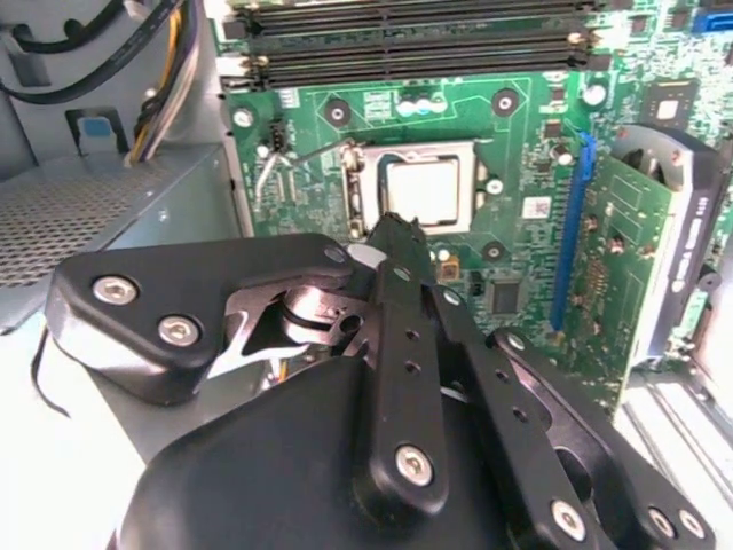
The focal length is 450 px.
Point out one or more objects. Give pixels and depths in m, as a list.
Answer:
- dark metal-framed socket (353,189): 0.221 m
- cpu (423,189): 0.218 m
- green motherboard (527,127): 0.209 m

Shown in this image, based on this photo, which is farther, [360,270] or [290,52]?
[290,52]

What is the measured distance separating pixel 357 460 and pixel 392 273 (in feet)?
0.20

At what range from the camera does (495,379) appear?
0.09 metres

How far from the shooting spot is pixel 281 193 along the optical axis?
0.23 metres

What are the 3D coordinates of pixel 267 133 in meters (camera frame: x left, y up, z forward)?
(0.046, 0.066, 0.214)

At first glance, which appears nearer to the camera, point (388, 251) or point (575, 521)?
point (575, 521)

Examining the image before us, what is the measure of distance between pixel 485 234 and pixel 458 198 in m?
0.03

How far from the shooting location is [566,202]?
8.90 inches

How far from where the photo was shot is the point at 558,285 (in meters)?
0.25

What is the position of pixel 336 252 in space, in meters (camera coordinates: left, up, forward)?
(0.007, 0.005, 0.116)

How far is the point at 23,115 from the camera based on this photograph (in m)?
0.22

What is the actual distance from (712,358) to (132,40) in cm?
33.8

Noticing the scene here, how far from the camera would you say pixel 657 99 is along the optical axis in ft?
0.66

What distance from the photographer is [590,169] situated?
202 mm

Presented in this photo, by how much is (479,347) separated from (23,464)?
0.12 m

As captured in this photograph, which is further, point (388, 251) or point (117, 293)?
point (388, 251)

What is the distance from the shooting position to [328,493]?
6.2 centimetres
